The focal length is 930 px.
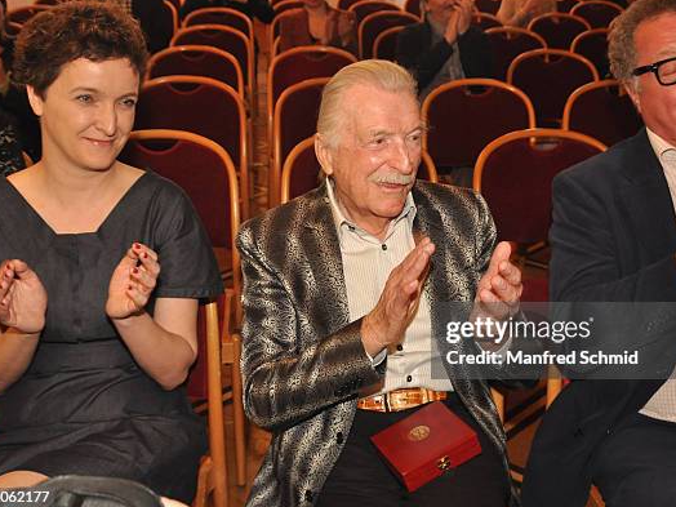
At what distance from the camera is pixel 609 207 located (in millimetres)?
2084

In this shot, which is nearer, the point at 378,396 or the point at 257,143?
the point at 378,396

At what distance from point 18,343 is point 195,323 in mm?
393

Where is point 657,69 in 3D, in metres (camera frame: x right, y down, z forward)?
(0.74, -0.43, 2.12)

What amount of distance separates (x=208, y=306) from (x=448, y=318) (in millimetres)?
592

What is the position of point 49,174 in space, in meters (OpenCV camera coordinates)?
(-0.65, -0.18, 2.12)

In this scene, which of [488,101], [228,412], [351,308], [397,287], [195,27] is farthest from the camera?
[195,27]

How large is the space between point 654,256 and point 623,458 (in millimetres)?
446

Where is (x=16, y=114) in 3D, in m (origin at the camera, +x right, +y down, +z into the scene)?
(-1.31, -0.57, 3.80)

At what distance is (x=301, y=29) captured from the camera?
585 centimetres

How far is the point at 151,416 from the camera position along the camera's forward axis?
2071 millimetres

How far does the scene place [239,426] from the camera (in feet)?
9.70

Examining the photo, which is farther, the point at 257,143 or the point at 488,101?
the point at 257,143

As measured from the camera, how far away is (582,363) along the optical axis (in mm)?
2008

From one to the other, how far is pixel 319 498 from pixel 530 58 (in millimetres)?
3785

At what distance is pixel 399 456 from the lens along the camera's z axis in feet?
6.25

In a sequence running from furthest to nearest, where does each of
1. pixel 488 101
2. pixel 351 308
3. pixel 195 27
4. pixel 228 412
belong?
pixel 195 27
pixel 488 101
pixel 228 412
pixel 351 308

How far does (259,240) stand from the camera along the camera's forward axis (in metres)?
2.07

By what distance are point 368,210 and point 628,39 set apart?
0.77 m

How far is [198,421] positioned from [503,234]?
56.0 inches

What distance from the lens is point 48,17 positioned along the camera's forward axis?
2074 mm

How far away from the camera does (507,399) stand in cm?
356

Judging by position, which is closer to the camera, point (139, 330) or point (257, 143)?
point (139, 330)
